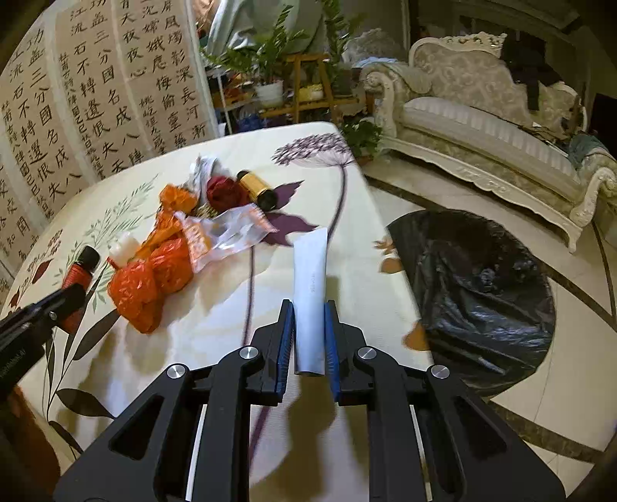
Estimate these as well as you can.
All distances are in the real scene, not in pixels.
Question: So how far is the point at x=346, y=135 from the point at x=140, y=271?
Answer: The Euclidean distance from the point at x=346, y=135 to the point at x=140, y=271 measures 141.5 cm.

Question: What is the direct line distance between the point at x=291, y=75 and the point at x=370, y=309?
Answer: The real-world distance between the point at x=291, y=75 and the point at x=370, y=309 is approximately 137.9 cm.

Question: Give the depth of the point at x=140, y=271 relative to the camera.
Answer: The distance between the lens and the point at x=140, y=271 is 13.0 cm.

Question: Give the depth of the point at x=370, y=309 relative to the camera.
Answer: The camera's distance to the point at x=370, y=309 comes out to 14.1 cm.

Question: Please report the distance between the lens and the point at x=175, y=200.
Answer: In camera coordinates, the point at x=175, y=200 has a depth of 18.6 cm.

